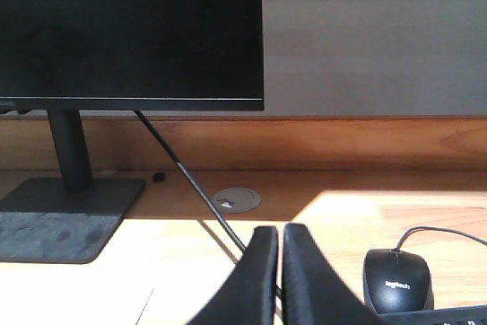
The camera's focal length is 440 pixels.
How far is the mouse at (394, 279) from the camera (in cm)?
40.1
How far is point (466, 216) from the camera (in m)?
0.540
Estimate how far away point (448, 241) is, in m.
0.498
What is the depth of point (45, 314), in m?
0.394
